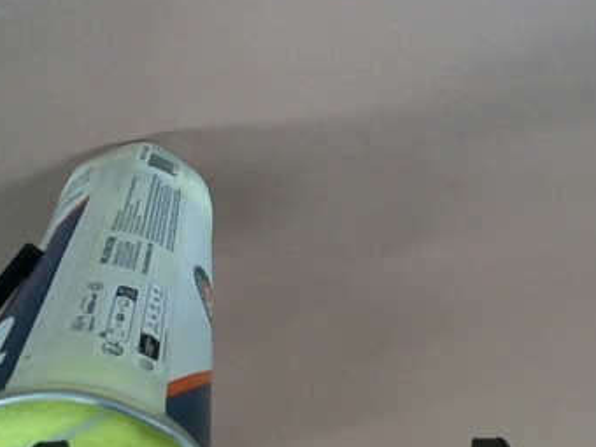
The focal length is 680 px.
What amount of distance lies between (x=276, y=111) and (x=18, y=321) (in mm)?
184

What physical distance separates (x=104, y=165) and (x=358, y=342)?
0.629 ft

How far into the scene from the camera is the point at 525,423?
1.520 feet

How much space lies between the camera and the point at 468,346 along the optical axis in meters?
0.43

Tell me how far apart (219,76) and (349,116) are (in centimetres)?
7.0

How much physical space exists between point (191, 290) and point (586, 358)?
31.2 centimetres

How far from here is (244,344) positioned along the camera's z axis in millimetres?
406

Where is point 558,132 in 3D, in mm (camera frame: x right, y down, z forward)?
(144, -50, 368)

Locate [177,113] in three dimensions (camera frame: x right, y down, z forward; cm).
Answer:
(-6.0, -5.5, 34.0)

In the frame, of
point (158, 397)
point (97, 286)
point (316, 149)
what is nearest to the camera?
point (158, 397)

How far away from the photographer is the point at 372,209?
14.82 inches

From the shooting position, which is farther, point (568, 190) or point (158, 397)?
point (568, 190)

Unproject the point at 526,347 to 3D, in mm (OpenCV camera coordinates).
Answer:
(147, 80, 433)

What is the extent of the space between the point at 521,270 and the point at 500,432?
0.13 metres

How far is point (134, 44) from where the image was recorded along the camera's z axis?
12.72 inches

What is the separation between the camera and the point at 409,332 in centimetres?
41.6

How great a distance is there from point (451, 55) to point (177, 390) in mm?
233

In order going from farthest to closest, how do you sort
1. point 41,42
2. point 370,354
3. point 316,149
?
point 370,354 > point 316,149 > point 41,42

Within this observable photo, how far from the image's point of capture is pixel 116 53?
32.4 centimetres

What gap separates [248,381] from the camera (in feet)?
1.37

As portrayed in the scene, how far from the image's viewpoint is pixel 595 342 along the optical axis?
43.9 centimetres

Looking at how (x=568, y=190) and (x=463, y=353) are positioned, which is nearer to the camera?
(x=568, y=190)

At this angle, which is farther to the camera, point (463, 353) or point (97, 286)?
point (463, 353)
